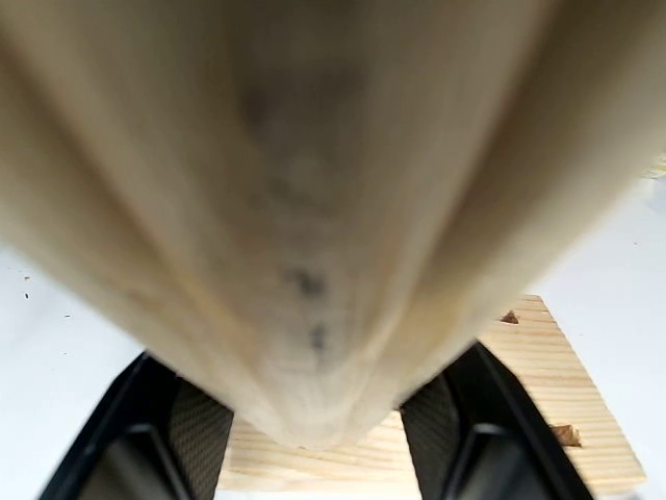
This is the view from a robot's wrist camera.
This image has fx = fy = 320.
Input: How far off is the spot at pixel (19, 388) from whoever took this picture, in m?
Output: 0.184
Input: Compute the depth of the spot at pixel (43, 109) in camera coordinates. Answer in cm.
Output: 4.6
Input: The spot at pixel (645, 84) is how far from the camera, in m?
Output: 0.040
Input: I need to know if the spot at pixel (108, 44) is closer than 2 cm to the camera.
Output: no
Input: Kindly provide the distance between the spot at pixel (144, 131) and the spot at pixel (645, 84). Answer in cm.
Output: 6.5
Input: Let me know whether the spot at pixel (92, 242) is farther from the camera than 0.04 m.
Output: yes
